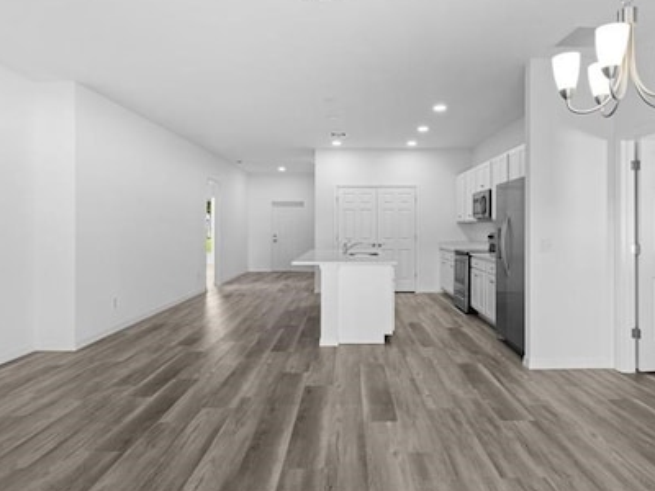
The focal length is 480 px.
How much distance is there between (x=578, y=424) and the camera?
3150 millimetres

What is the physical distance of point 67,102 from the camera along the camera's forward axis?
5157mm

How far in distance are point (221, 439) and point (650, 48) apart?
4.40 metres

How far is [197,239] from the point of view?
358 inches

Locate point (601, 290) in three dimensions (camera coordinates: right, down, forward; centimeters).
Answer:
(258, 42, 433)

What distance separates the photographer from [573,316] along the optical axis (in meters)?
4.36

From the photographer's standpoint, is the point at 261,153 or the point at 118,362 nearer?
the point at 118,362

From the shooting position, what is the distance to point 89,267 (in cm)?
552

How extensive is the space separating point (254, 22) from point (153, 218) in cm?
442

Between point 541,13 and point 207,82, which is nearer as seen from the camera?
point 541,13

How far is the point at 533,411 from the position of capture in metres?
3.40

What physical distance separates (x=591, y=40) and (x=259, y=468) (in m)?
4.25

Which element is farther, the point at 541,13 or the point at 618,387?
the point at 618,387

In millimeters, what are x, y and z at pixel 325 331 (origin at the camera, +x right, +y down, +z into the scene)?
(-11, 966, 5496)

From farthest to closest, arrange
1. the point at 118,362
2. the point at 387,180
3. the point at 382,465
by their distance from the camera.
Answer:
1. the point at 387,180
2. the point at 118,362
3. the point at 382,465

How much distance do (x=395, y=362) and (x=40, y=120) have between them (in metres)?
4.50

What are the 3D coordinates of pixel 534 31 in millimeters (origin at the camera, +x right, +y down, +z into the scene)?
(1633, -1684, 3549)

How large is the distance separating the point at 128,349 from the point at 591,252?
15.9 feet

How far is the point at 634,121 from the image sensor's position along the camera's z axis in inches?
153

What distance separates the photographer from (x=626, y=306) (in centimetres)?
420

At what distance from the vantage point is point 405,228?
9332mm

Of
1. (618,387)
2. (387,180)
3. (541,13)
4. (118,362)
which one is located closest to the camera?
(541,13)

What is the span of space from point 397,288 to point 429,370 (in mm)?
4974
